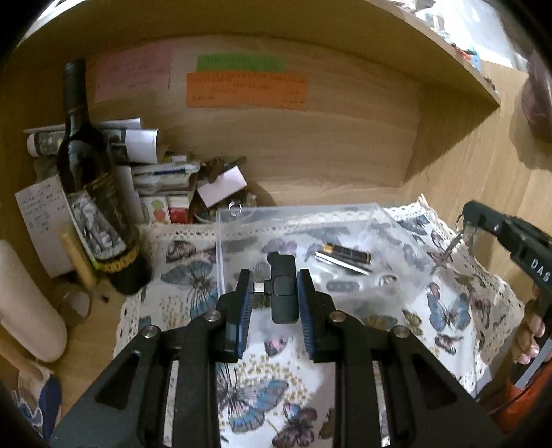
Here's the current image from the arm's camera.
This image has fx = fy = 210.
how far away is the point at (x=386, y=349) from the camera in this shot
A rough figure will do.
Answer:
About 6 cm.
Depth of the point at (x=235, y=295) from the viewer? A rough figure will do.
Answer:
About 9 cm.
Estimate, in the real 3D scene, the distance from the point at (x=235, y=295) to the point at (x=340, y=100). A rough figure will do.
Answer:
About 39 cm.
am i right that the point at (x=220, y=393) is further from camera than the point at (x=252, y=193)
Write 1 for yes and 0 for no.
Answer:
0
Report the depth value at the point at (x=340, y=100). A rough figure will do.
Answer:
About 34 cm.
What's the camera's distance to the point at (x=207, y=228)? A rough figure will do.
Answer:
About 30 cm.
